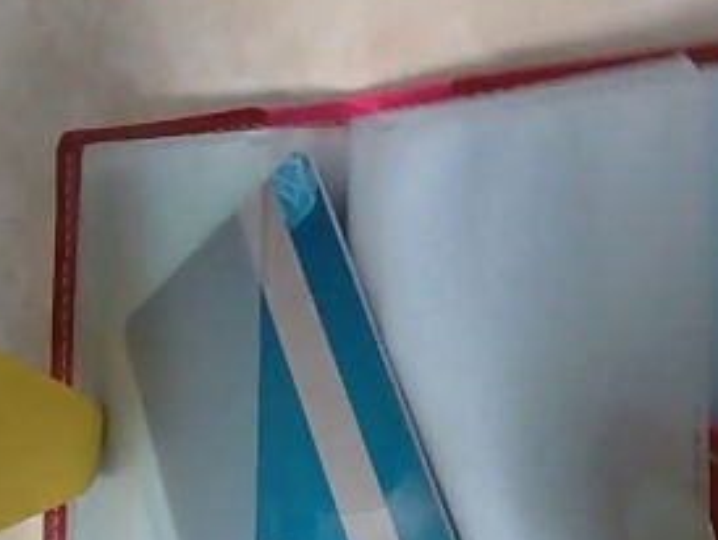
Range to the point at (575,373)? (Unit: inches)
Around 4.1 in.
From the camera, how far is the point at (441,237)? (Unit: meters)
Around 0.118 m.
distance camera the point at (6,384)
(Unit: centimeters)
Around 16.0 cm.
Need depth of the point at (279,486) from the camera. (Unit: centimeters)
Around 14.1 cm.
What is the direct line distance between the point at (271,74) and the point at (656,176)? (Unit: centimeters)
Around 8.3 cm.
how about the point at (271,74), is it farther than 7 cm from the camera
Yes.
